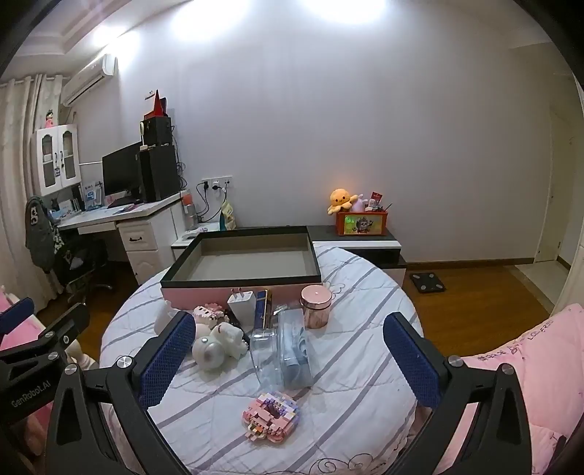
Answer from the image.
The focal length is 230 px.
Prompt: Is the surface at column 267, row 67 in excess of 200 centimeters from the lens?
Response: no

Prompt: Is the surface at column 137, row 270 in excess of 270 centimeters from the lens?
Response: no

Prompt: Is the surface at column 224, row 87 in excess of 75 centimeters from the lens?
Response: yes

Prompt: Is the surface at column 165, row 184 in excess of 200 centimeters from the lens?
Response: no

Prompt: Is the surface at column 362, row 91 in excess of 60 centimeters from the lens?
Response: yes

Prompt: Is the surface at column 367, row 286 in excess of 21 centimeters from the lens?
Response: yes

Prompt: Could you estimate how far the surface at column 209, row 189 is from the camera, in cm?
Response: 156

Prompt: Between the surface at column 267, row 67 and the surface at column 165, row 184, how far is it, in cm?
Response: 108

